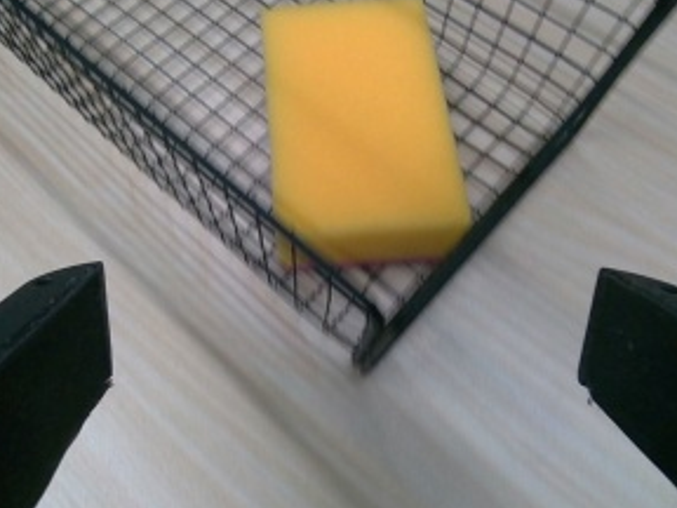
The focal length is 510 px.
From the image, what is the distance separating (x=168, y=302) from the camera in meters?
0.197

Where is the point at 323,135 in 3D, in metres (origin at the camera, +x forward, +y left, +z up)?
(0.192, 0.006, 0.045)

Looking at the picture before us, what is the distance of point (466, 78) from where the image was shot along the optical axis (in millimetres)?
245

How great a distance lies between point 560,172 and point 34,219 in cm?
22.7

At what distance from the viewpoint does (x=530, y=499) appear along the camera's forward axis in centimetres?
18.0

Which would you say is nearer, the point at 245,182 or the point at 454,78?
the point at 245,182

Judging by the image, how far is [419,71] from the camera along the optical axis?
205 mm

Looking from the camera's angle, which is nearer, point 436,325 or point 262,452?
point 262,452

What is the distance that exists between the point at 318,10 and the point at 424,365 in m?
0.152

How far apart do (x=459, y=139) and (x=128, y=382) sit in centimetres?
17.1

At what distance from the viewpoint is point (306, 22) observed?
0.212 metres

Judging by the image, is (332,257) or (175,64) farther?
(175,64)

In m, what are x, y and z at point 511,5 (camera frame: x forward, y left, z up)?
(0.258, -0.085, 0.123)

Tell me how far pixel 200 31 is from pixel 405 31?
104mm

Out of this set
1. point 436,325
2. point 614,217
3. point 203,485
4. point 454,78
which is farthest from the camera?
point 454,78

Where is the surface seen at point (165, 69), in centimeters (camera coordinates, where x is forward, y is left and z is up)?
(23.8, 8.3, 8.9)

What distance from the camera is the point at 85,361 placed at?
7.5 cm

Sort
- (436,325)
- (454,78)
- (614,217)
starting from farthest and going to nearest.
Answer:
1. (454,78)
2. (614,217)
3. (436,325)

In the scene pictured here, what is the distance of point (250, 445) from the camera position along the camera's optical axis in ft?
0.591

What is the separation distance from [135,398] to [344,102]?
13.7 centimetres

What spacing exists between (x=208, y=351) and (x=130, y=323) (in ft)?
0.109

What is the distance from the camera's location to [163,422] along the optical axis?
0.181 meters

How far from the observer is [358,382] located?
0.625 ft
